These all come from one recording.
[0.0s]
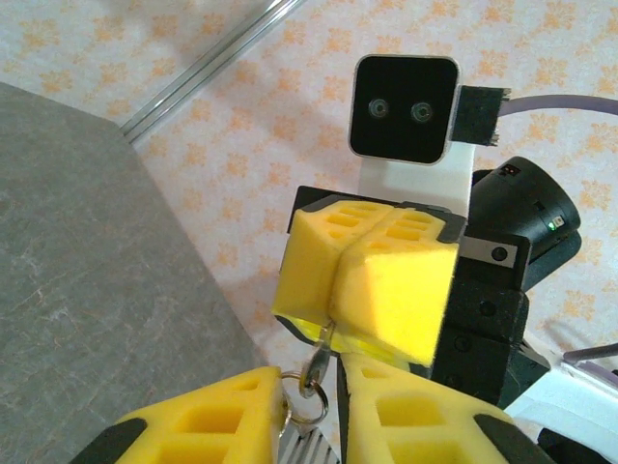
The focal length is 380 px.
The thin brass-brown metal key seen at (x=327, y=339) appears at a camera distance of 9cm.
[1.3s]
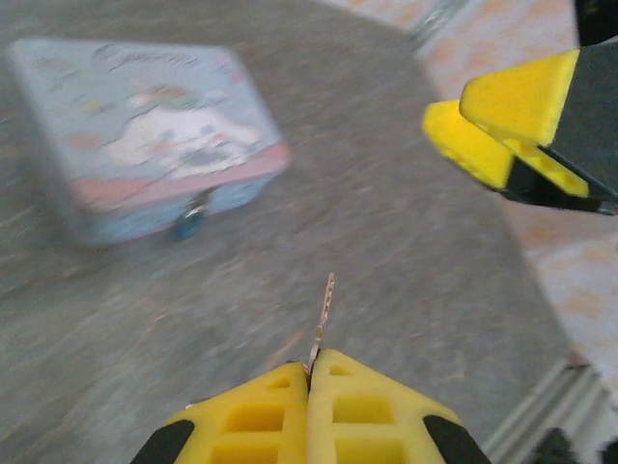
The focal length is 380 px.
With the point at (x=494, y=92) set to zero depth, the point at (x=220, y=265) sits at 19cm.
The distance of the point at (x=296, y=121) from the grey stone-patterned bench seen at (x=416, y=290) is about 26cm.
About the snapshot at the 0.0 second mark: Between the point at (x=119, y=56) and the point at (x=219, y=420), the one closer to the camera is the point at (x=219, y=420).
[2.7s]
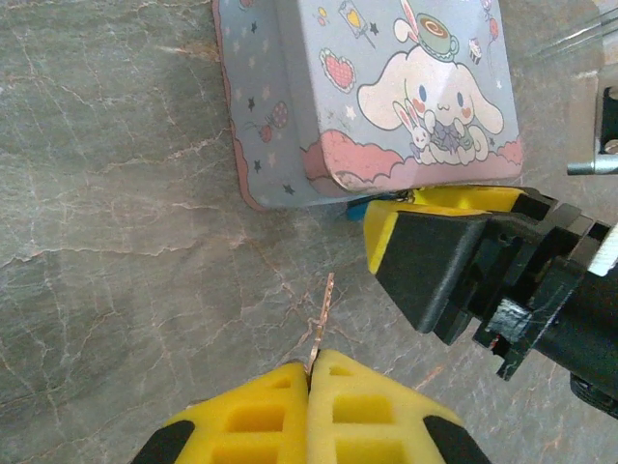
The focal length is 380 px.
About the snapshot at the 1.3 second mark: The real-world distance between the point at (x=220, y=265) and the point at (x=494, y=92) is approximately 26cm.
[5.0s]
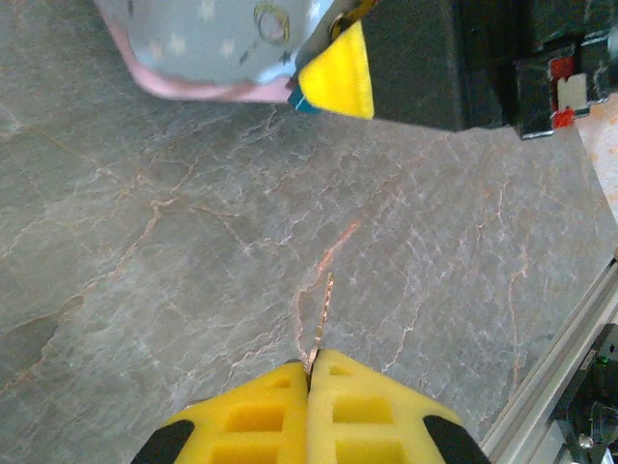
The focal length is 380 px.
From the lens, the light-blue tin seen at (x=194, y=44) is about 14cm away.
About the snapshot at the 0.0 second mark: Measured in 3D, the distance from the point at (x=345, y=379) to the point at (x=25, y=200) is 52cm.
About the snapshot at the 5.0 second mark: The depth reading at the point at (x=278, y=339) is 21cm.
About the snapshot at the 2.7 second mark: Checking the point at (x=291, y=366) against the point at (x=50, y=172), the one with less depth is the point at (x=291, y=366).
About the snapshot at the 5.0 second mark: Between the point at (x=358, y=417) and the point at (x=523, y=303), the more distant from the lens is the point at (x=523, y=303).
